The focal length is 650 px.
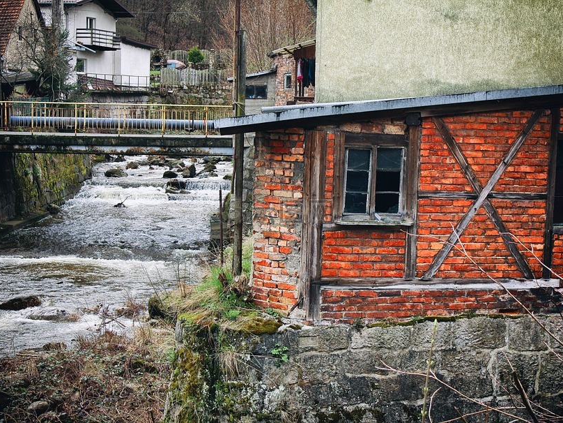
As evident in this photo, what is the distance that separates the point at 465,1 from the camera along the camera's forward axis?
8860 mm

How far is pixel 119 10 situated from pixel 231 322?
42.4 m

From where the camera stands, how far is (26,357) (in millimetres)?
10352

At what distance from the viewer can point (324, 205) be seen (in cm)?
735

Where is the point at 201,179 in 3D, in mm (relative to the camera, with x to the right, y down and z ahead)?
(-3548, -1428, 28780)

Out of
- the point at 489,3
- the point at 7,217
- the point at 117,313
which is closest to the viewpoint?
the point at 489,3

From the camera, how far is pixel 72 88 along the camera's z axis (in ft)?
98.9

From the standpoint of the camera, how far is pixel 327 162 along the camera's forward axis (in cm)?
734

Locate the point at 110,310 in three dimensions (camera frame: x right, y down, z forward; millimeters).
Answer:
(-3429, 1990, 13069)

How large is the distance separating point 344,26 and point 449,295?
3964 millimetres

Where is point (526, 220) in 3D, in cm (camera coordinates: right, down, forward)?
(286, 11, 766)

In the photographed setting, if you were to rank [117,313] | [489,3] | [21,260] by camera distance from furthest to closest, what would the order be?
[21,260] > [117,313] > [489,3]

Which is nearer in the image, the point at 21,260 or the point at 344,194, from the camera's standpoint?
the point at 344,194

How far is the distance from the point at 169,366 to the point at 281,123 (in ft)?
13.7

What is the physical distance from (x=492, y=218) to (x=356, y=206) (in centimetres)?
158

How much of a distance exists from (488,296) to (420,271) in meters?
0.85

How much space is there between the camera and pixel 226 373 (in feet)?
23.6

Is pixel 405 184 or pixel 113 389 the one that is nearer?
pixel 405 184

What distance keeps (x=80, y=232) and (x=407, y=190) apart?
15351mm

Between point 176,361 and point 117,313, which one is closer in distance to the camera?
point 176,361

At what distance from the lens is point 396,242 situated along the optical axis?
750 centimetres

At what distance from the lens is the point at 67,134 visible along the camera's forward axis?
2056cm

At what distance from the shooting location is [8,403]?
28.8ft
